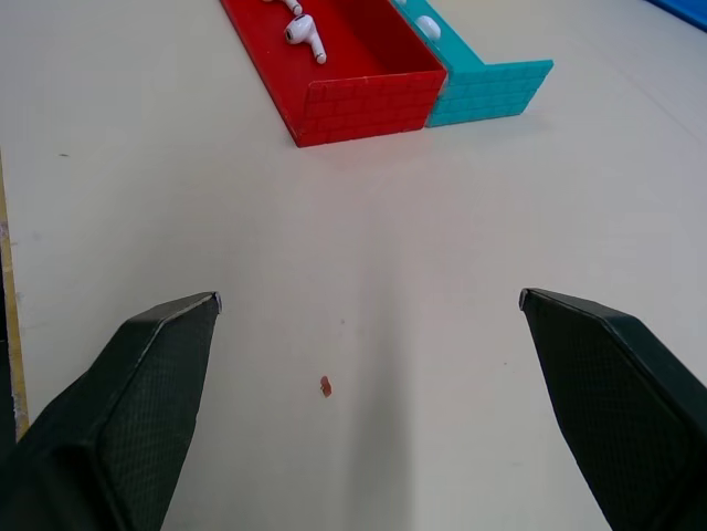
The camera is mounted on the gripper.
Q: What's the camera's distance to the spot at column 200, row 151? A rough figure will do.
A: approximately 20 centimeters
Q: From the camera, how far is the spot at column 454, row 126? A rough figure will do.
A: approximately 25 centimeters
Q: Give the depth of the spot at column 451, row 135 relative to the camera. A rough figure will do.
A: approximately 25 centimeters
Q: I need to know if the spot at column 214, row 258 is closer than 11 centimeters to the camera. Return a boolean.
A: false
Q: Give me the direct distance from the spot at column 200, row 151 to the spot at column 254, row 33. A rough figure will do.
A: approximately 10 centimeters
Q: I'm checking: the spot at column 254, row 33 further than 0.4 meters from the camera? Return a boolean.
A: false
